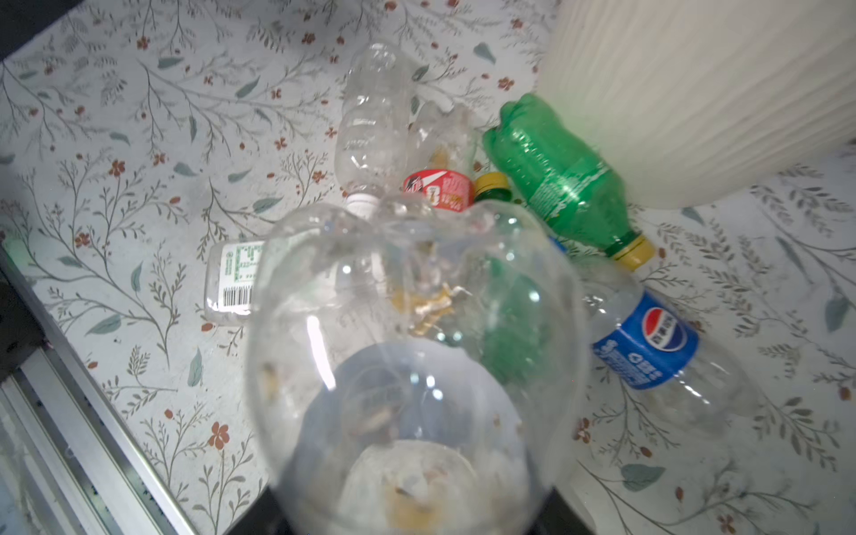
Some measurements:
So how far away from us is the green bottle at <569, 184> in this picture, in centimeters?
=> It's roughly 22.7cm from the lens.
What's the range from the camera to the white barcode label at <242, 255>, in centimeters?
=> Approximately 24.3cm.
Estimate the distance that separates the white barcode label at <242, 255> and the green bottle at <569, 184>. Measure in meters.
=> I get 0.261m.
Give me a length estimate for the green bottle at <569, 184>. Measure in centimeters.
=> Estimated 15.3cm.
